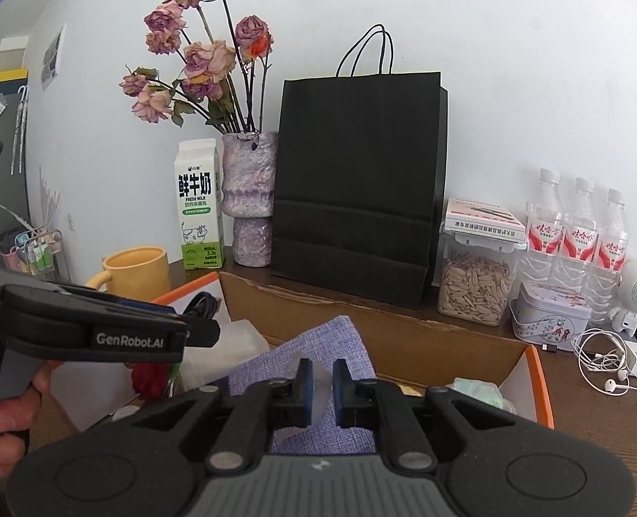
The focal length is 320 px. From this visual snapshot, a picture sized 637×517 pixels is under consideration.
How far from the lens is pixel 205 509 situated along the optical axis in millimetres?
37

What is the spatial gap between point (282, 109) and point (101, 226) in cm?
101.4

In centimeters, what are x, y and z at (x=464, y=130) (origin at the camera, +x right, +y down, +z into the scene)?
(22.8, -20.7, 44.4)

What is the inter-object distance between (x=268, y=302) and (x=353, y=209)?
19.9cm

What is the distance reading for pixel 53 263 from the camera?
126.4cm

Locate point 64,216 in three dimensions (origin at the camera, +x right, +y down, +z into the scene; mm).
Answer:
(-1329, -258, 1290)

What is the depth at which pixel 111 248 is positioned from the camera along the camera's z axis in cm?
107.0

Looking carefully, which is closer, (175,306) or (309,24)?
(175,306)

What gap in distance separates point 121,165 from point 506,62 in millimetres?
1094

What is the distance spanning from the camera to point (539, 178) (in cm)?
38.9

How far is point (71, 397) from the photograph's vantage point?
0.180 meters

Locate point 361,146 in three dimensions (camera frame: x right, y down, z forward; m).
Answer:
(0.059, -0.158, 0.427)

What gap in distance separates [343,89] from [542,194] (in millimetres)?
332

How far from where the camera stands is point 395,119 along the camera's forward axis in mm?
391

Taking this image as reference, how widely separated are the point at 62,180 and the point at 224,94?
1.399m

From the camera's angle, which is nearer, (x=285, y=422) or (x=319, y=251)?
(x=285, y=422)

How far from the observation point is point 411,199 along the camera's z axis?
407mm

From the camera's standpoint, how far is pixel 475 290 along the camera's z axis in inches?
15.23

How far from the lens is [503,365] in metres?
0.233

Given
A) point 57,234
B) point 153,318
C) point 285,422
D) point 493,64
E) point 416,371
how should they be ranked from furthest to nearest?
point 57,234 > point 493,64 > point 416,371 > point 153,318 > point 285,422

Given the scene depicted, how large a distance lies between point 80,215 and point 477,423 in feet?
5.277

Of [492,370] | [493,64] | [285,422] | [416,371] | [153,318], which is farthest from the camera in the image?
[493,64]
